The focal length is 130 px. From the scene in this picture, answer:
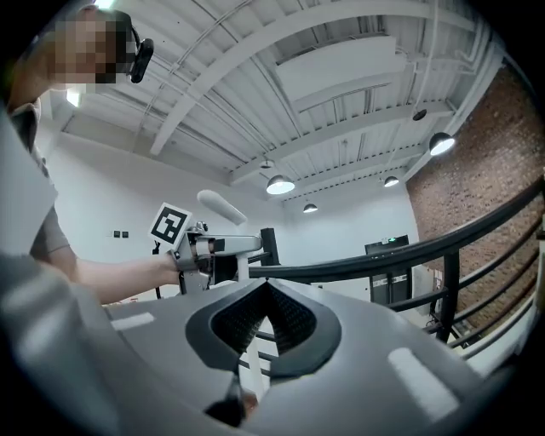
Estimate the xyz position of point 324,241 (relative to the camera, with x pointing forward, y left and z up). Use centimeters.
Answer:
(537.2, -244.5, -118.3)

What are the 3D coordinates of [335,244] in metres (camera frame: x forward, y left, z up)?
(5.141, -2.877, -1.308)

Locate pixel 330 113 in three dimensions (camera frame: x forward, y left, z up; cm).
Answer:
(180.5, -110.3, 180.2)

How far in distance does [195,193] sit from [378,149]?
16.096 ft

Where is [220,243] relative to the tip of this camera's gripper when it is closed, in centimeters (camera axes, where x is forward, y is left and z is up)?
(7.6, 6.6, 0.9)

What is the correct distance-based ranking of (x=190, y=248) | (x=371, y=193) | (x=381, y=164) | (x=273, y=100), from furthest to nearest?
(x=371, y=193)
(x=381, y=164)
(x=273, y=100)
(x=190, y=248)

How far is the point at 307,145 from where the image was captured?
7.407ft

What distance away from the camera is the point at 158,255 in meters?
0.175

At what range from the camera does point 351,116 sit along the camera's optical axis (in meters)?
1.821

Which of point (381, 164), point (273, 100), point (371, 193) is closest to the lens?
point (273, 100)

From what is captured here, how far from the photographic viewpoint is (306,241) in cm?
572.6

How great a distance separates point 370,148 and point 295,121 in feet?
8.125

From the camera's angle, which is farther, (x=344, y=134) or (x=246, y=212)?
(x=246, y=212)

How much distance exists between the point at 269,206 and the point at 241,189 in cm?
155.1

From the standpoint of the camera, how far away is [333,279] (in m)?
0.452

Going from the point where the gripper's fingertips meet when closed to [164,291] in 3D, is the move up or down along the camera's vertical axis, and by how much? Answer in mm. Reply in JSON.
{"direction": "down", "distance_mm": 1152}

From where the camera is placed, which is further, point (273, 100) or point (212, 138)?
point (212, 138)

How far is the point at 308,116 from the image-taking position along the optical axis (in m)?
1.875

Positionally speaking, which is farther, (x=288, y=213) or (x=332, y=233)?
(x=288, y=213)

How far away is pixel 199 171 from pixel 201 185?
1.033 feet

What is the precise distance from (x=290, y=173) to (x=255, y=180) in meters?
1.107

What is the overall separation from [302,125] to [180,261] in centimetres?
270.6

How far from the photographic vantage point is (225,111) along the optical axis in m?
1.603

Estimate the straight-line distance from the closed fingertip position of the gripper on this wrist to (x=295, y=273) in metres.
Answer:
0.479

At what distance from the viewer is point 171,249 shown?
15.5 cm

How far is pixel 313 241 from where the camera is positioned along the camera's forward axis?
5572 mm

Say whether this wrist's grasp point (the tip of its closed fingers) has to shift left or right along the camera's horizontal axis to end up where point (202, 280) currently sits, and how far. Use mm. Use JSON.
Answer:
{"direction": "left", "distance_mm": 96}
